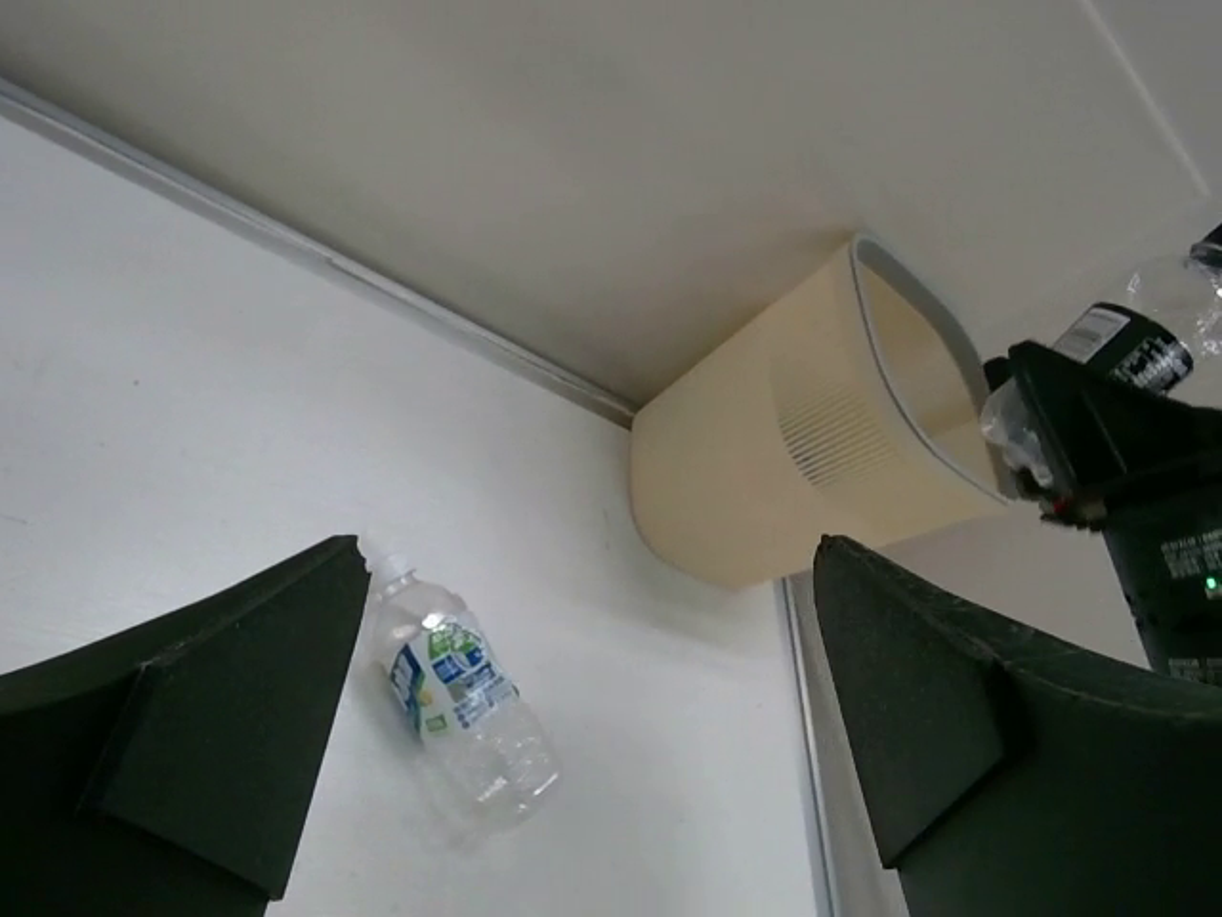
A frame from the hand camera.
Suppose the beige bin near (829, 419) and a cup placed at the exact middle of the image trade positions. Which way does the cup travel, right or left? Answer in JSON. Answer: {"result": "right"}
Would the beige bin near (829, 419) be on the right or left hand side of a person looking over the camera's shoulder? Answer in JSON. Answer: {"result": "right"}
